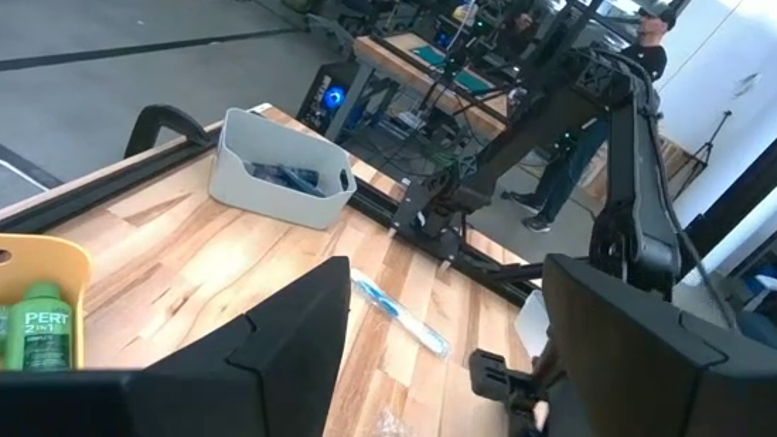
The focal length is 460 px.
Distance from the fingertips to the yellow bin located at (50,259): thirty-eight centimetres.
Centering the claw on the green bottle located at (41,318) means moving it twenty-eight centimetres left and fifteen centimetres down.
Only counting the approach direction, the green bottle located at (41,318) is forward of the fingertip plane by eighteen centimetres.
